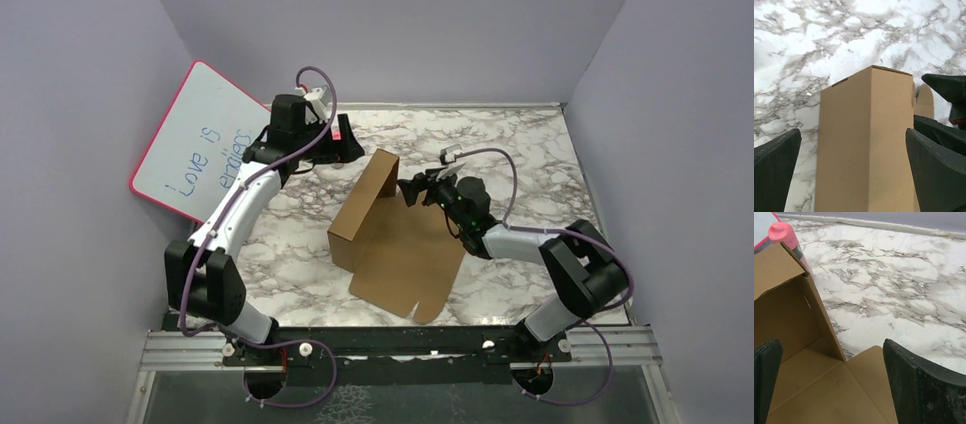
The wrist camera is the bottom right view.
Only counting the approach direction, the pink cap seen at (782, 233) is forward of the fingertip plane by twenty-two centimetres.
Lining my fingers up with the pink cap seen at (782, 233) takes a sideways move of eight centimetres left.
